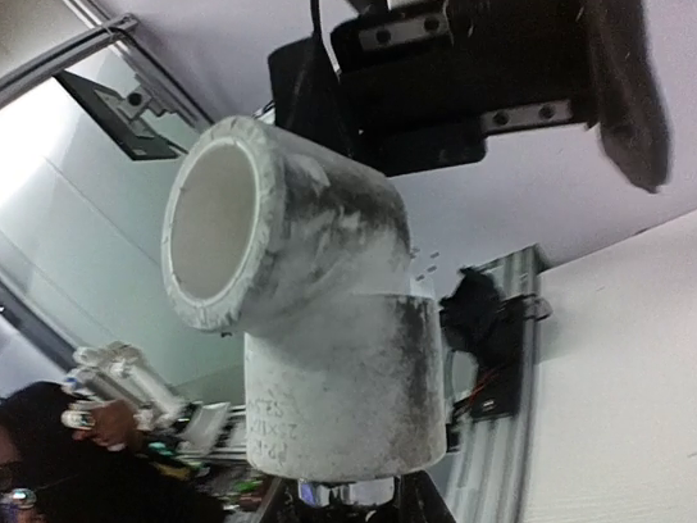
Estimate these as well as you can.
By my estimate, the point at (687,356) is 37.9 cm from the camera.
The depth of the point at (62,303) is 254.3 cm.
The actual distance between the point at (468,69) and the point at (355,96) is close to 4.8 cm.
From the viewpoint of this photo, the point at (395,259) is 7.9 cm away.
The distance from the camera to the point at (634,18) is 9.6 cm.
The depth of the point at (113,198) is 157.2 cm.
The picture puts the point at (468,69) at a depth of 15.5 cm.
